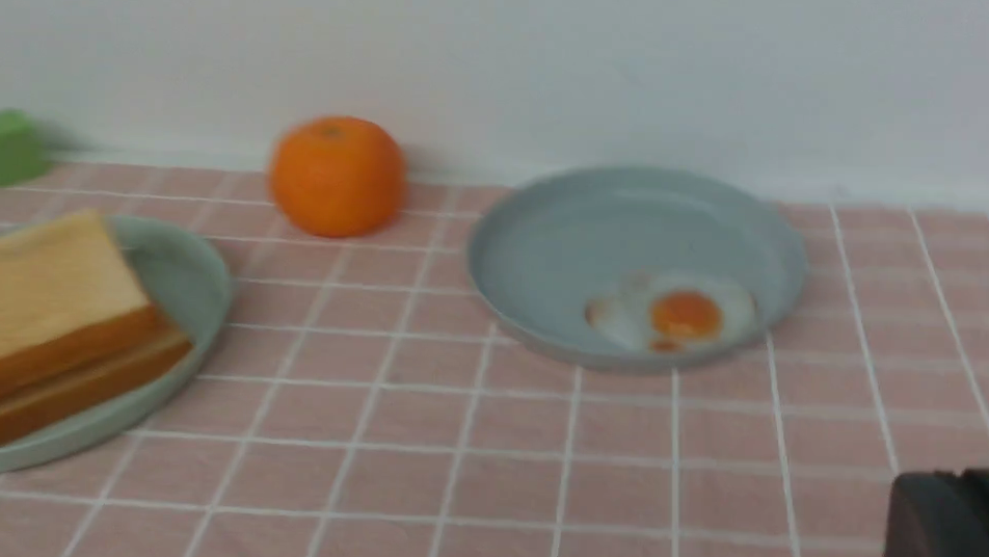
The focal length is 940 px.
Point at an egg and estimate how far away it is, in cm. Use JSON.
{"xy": [674, 312], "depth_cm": 48.6}
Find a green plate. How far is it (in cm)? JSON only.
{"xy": [176, 263], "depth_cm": 52.8}
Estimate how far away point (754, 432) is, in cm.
42.5
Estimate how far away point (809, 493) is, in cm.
39.6
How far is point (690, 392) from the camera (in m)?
0.448
